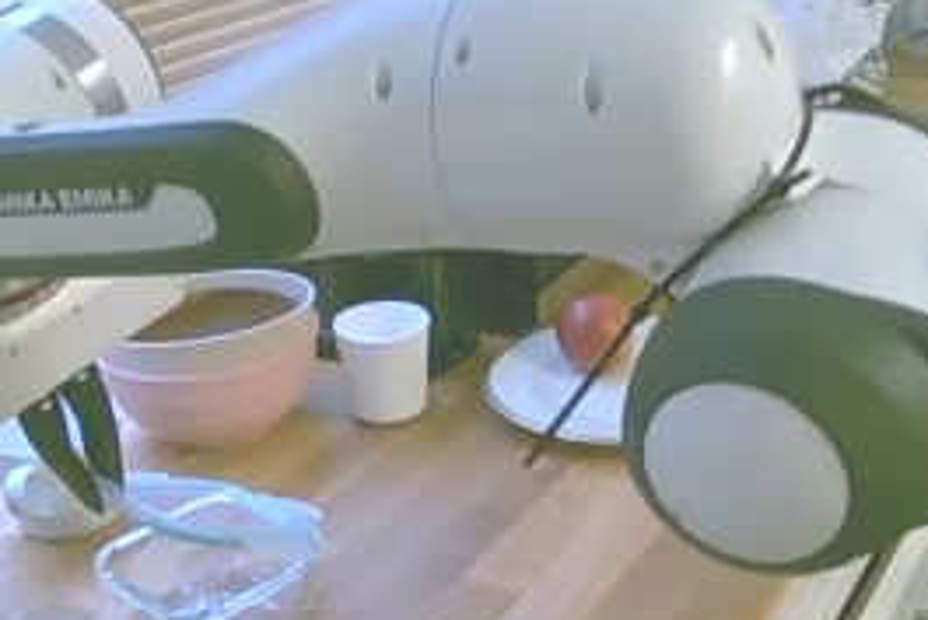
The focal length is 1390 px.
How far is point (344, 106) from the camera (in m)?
0.50
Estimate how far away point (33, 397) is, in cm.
79.8
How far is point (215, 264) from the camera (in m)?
0.54
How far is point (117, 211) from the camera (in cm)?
53.2
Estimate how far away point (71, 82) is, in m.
0.62
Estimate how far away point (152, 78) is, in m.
0.66
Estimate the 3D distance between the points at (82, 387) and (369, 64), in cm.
38.7
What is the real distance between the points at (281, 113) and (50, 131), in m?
0.10
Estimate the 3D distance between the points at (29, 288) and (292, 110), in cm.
30.6
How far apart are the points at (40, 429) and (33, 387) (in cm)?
3.7
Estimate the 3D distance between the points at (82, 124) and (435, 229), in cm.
14.4
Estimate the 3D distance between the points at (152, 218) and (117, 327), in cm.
30.0
